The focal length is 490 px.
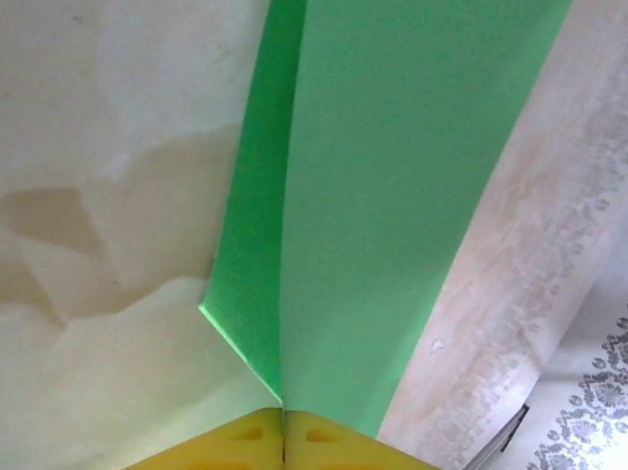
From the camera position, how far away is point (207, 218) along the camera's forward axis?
7.7cm

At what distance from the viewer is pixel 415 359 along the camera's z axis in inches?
7.57

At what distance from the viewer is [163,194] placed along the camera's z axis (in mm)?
68

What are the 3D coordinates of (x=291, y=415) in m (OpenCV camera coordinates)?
(-0.004, 0.032, 0.085)

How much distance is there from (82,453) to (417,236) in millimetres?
97

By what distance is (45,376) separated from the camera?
2.59 inches

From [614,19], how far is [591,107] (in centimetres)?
3.9

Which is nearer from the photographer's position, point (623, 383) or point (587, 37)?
point (587, 37)

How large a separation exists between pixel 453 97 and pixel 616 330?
613 mm

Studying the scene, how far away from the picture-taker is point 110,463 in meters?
0.08

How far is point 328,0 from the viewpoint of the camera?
7.4 centimetres

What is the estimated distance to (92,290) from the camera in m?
0.07

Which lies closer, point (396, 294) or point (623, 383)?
point (396, 294)

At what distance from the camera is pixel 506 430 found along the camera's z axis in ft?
1.98

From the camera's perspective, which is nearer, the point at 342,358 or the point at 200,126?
the point at 200,126

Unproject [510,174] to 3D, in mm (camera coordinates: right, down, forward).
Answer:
(68, -21, 176)

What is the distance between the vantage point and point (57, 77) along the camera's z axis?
5.1 centimetres

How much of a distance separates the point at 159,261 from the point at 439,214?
3.58 inches

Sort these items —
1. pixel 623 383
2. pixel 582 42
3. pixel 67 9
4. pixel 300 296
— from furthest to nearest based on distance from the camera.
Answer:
pixel 623 383, pixel 582 42, pixel 300 296, pixel 67 9

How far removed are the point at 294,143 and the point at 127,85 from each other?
0.03 metres

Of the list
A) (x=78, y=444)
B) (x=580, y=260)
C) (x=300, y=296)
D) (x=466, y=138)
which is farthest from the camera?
(x=580, y=260)

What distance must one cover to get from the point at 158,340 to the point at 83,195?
31mm

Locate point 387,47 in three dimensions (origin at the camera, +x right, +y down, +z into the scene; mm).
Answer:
(13, -33, 89)
